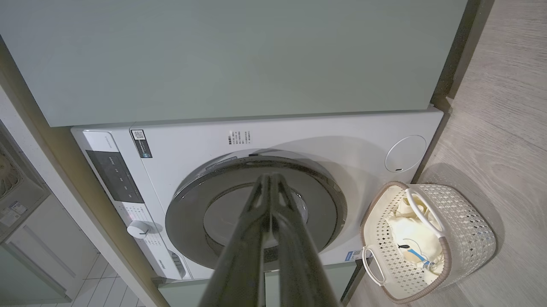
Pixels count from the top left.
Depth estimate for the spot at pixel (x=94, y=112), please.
I'd estimate 38.4 centimetres.
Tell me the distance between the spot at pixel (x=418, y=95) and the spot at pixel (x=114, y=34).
Approximately 57.2 centimetres.
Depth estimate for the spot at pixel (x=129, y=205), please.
It's roughly 53.7 centimetres from the lens.
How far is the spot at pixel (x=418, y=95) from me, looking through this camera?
The spot at pixel (x=418, y=95) sits about 43.3 centimetres away.
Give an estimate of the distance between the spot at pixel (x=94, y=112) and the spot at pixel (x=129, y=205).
I get 26.6 centimetres.
